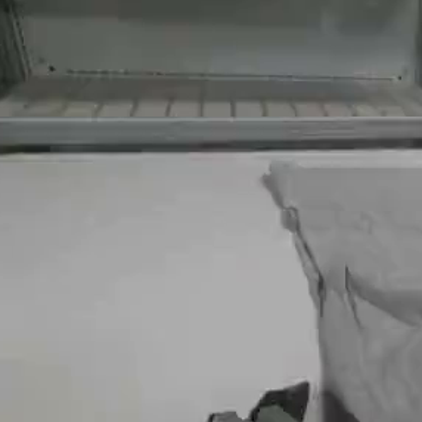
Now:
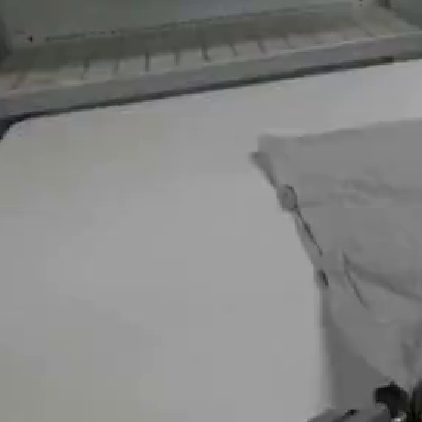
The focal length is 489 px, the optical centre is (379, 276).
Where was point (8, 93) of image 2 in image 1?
[8, 120]
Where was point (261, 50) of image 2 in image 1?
[292, 114]
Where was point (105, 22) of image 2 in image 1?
[134, 64]
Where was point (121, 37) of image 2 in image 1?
[147, 80]
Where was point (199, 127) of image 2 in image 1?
[211, 192]
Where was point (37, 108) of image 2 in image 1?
[36, 139]
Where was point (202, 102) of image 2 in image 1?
[220, 161]
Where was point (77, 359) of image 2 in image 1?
out of view
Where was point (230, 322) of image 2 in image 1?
out of view
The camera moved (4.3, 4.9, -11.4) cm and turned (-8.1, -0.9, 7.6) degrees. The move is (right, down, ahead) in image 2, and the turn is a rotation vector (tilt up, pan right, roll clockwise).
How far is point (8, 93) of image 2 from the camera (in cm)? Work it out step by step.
Match in image 1: (8, 120)
Lens distortion: too large to triangulate
Depth ≈ 87.1 cm
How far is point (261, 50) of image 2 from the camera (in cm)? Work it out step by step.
Match in image 1: (292, 114)
Lens distortion: small
Corrected for the turn = (292, 114) rotated by (8.1, 0.9, -7.6) degrees = (269, 47)
Disparity in x = 269 - 261 = 8 px, too small to triangulate
Depth ≈ 101.6 cm
